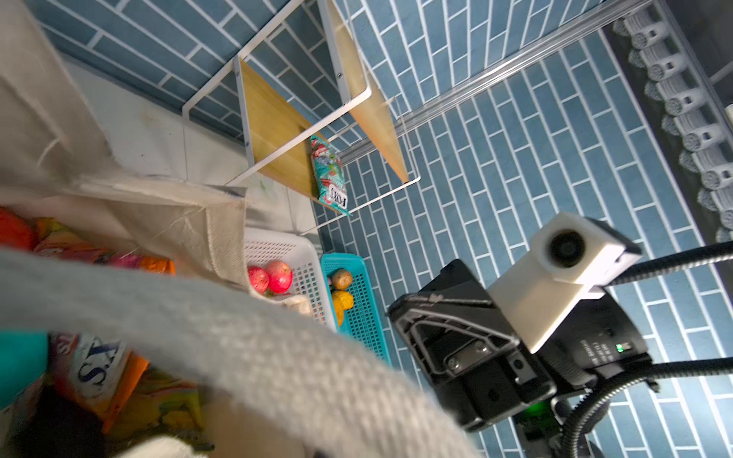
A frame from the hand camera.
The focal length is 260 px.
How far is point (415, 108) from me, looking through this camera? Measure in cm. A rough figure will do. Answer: 76 centimeters.
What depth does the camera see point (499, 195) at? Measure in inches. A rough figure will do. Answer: 27 inches.
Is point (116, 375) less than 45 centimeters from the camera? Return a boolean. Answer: True
